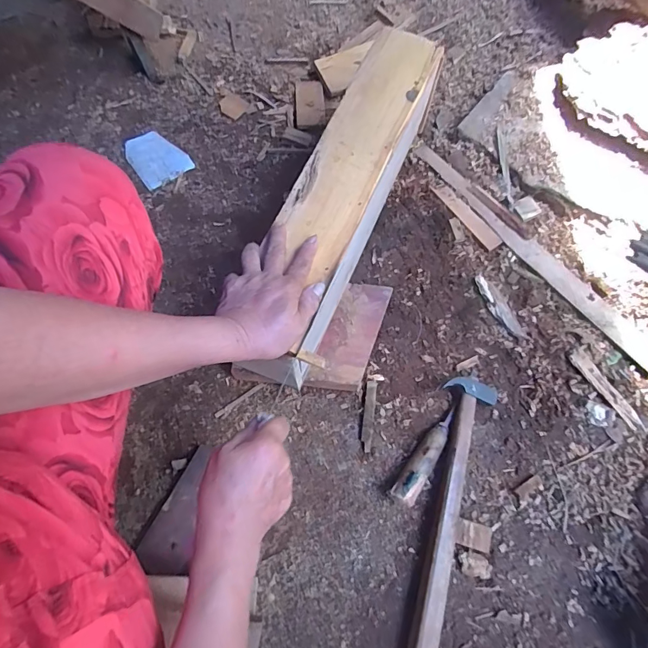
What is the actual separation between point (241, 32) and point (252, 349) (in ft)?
2.73

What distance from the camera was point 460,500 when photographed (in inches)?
21.78

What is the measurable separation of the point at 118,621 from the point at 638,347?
757 mm

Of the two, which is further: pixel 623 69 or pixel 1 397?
pixel 623 69

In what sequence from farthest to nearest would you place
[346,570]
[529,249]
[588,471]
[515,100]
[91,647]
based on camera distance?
[515,100], [529,249], [588,471], [346,570], [91,647]

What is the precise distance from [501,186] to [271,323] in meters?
0.57

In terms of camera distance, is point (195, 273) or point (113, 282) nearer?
point (113, 282)

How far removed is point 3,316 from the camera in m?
0.23

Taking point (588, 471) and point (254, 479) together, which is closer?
point (254, 479)

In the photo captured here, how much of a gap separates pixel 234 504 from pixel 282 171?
60.2 centimetres

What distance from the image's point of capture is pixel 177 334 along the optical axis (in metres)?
0.32

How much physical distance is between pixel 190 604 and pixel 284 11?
3.557 ft

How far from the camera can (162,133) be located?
78.3 cm

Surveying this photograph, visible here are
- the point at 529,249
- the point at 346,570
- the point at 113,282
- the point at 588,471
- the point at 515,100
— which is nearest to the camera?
the point at 113,282

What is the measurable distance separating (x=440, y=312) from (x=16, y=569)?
59.1cm

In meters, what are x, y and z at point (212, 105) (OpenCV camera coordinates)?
(-0.217, -0.426, 0.812)

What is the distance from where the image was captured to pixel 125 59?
2.764 feet

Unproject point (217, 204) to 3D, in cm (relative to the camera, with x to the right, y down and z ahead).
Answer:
(-18.6, -21.0, 73.1)

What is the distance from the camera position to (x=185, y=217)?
0.72 metres

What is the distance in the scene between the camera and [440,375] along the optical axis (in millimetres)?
633

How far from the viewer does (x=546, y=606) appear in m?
0.53

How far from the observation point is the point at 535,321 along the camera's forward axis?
0.67 meters

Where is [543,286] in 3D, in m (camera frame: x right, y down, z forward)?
(0.367, -0.062, 0.697)
